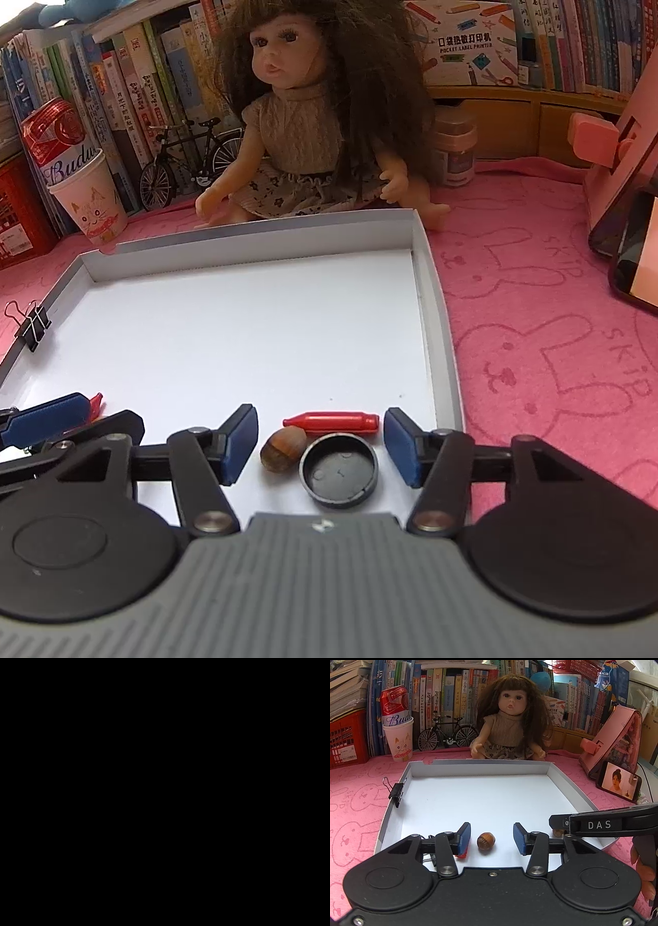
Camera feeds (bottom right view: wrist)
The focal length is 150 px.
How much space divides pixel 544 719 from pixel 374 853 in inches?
15.77

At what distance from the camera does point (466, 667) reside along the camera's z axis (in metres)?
0.310

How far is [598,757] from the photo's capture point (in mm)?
346

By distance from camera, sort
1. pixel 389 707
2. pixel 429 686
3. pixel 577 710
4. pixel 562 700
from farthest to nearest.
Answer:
1. pixel 577 710
2. pixel 562 700
3. pixel 429 686
4. pixel 389 707

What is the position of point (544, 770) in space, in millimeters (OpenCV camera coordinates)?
(118, -42, 337)

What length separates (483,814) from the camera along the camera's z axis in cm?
22.1

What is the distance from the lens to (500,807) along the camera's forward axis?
0.238 m

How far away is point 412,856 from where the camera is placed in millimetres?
67

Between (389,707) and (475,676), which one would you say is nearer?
(389,707)

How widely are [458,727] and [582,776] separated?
38.0cm

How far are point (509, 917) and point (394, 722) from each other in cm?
36.1

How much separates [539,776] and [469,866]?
0.249m

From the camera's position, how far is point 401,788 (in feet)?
0.623

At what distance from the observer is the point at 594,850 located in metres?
0.069

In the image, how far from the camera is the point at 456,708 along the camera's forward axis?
1.265 feet

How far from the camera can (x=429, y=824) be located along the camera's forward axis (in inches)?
7.41

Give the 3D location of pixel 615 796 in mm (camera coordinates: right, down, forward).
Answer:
(336, 21, 321)

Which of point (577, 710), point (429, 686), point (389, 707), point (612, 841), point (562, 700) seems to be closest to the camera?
point (612, 841)

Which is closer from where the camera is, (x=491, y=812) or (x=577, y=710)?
(x=491, y=812)

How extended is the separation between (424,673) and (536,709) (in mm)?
308

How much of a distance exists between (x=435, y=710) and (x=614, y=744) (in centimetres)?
49.7

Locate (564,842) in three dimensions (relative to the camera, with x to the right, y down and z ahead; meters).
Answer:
(0.046, 0.034, 0.086)
